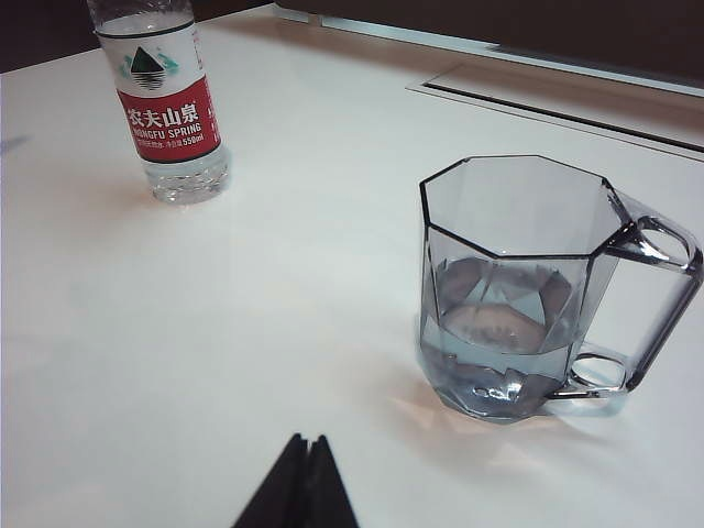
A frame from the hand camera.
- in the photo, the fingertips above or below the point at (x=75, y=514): above
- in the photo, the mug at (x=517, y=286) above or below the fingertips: above
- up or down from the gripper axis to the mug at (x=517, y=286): down
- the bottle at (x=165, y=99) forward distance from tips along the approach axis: 295 millimeters
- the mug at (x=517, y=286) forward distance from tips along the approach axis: 91 millimeters
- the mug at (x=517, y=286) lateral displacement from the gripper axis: right 65 millimeters
